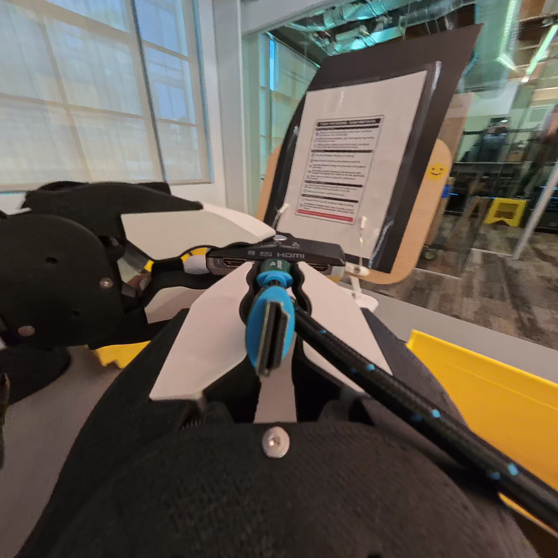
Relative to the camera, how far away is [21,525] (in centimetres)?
21.1

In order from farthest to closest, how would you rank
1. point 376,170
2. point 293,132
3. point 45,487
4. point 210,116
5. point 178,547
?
point 210,116
point 293,132
point 376,170
point 45,487
point 178,547

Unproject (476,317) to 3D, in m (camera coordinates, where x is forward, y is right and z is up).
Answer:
(1.775, 1.497, -0.290)

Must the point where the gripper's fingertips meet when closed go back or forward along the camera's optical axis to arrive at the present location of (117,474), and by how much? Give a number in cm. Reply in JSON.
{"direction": "back", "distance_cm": 10.0}

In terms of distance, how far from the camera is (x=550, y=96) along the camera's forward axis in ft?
12.164

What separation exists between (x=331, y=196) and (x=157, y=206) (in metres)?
0.371

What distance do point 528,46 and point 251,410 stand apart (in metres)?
6.610

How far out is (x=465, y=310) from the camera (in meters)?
1.860

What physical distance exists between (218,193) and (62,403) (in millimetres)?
3634

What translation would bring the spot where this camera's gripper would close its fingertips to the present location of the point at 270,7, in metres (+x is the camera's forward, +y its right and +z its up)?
(2.378, -0.088, 2.924)

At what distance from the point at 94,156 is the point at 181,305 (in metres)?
3.096

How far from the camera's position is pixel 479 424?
0.290 metres

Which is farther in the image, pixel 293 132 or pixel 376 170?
pixel 293 132

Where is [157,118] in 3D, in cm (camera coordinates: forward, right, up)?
(270.8, -140.7, 185.4)

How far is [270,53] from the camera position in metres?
3.717

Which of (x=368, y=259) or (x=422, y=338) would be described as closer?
(x=422, y=338)

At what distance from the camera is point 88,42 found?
210.9 cm

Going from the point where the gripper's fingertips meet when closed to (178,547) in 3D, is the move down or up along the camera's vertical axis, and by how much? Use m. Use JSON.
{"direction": "down", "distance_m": 0.050}

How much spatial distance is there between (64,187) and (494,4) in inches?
199.29

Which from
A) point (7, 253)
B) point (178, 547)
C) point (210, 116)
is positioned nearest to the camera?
point (178, 547)

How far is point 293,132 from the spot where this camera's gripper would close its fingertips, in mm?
439

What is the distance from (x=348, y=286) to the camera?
0.635 meters

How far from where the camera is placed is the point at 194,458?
0.048m

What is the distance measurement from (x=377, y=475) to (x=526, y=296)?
9.831ft

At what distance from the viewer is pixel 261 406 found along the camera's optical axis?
1.046 feet

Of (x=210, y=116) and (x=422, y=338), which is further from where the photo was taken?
(x=210, y=116)

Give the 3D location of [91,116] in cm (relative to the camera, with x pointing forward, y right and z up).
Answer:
(225.6, -180.8, 156.1)
